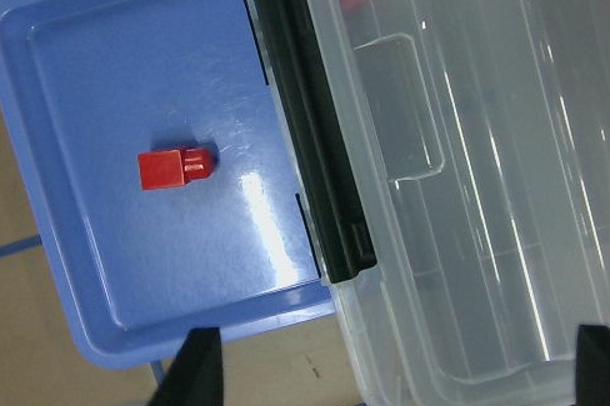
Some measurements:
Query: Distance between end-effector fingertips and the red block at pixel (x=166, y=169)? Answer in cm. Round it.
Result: 37
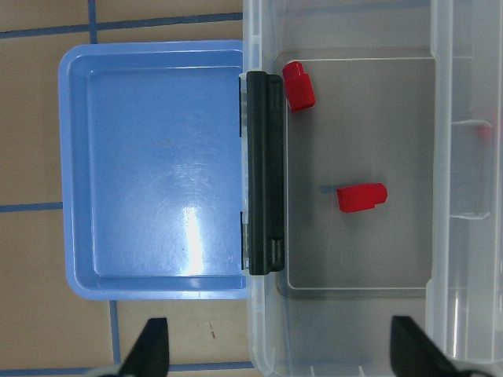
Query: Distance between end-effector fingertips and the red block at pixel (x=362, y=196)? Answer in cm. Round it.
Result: 33
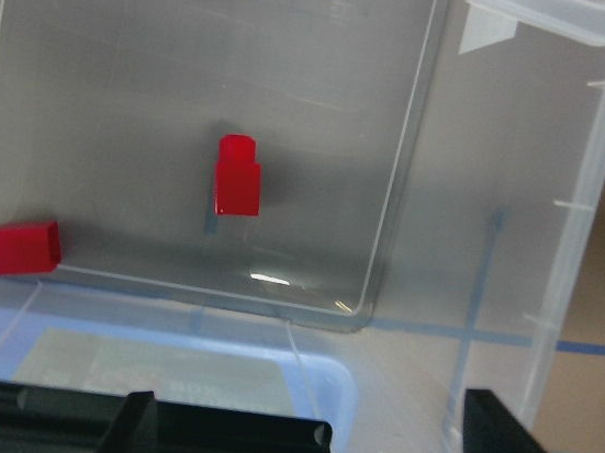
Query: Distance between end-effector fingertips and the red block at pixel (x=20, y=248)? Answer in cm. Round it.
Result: 26
